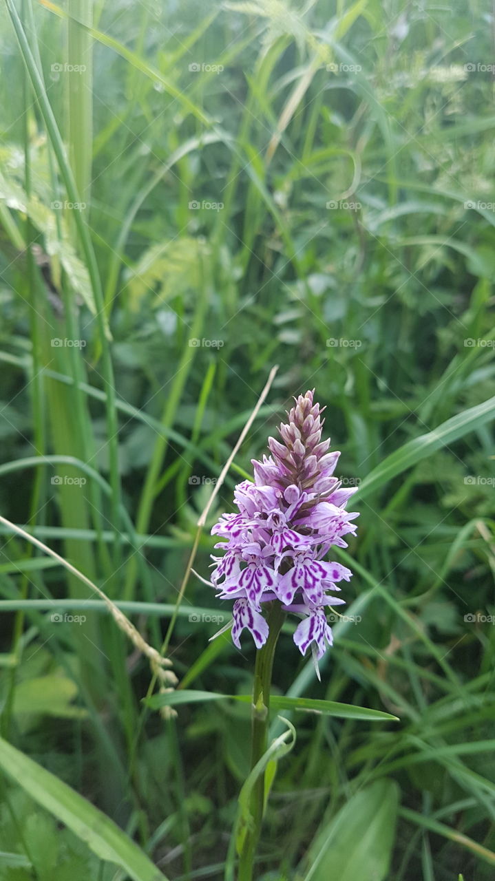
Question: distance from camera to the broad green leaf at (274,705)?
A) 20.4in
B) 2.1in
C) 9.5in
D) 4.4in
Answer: C

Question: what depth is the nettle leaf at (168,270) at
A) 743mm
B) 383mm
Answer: B

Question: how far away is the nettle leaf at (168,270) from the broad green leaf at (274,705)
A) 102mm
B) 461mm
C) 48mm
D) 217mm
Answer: D

